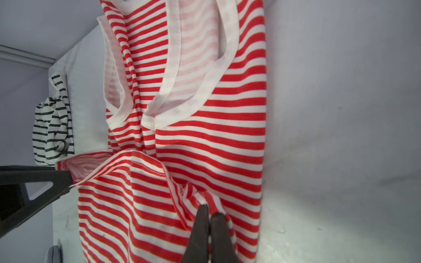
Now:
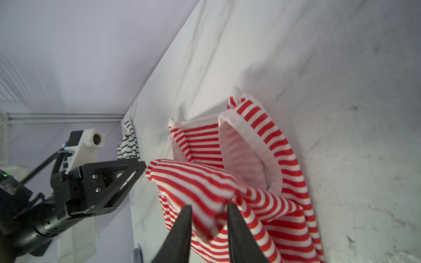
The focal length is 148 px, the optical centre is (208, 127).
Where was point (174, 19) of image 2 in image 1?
out of view
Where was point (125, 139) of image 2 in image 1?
[50, 105]
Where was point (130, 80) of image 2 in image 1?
[67, 11]
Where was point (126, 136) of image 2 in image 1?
[52, 100]
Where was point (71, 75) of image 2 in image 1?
out of view
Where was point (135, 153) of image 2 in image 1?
[66, 129]
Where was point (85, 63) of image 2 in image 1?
out of view
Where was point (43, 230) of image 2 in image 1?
out of view
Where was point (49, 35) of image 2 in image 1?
out of view
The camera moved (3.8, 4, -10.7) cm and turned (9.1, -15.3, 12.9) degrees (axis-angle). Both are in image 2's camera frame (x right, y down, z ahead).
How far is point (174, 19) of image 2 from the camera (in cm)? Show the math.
Match in image 1: out of view, so can't triangulate
Depth ≈ 29.1 cm
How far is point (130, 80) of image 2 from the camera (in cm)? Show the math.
Match in image 1: (67, 11)
Lens distortion: small, but non-square pixels can throw off triangulation
Depth ≈ 47.2 cm
